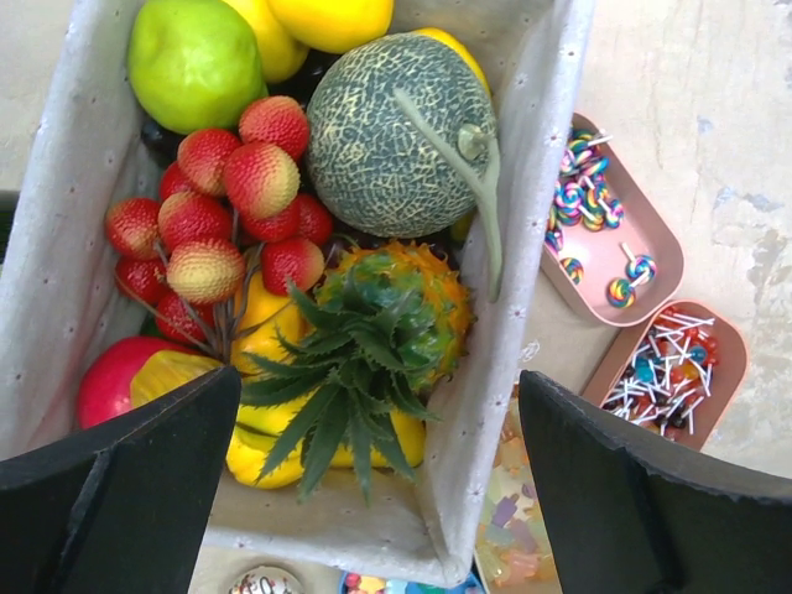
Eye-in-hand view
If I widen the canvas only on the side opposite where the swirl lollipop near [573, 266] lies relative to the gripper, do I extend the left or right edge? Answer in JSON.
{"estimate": "left"}
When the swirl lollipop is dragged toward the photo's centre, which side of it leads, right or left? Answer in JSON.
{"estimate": "left"}
